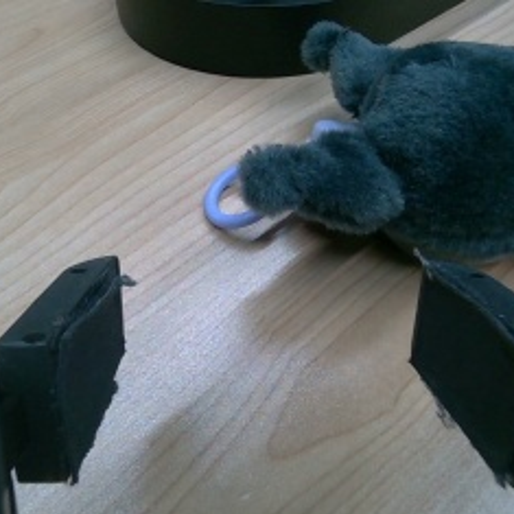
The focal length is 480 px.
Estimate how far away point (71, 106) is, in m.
0.197
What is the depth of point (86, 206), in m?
0.164
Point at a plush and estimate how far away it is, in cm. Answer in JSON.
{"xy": [449, 173], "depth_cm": 11.4}
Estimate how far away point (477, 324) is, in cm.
7.7
